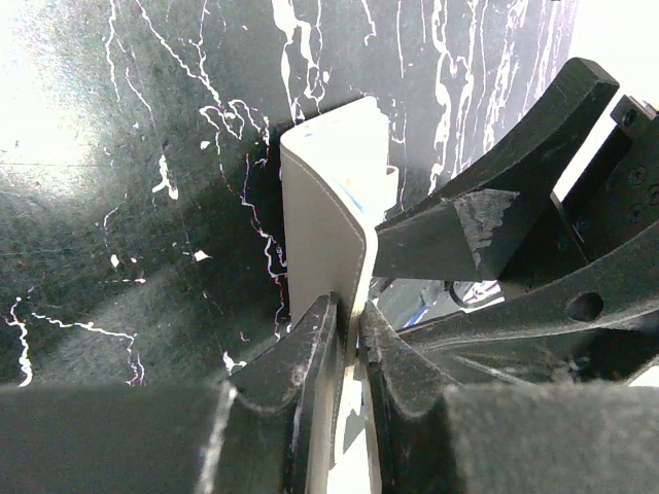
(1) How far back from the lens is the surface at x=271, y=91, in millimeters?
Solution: 180 millimeters
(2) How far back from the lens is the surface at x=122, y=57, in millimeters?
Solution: 131 millimeters
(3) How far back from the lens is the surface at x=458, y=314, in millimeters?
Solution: 140 millimeters
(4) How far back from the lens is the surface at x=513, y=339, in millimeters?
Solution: 138 millimeters
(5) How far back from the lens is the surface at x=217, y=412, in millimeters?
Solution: 38 millimeters
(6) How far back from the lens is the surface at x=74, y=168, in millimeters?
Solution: 130 millimeters
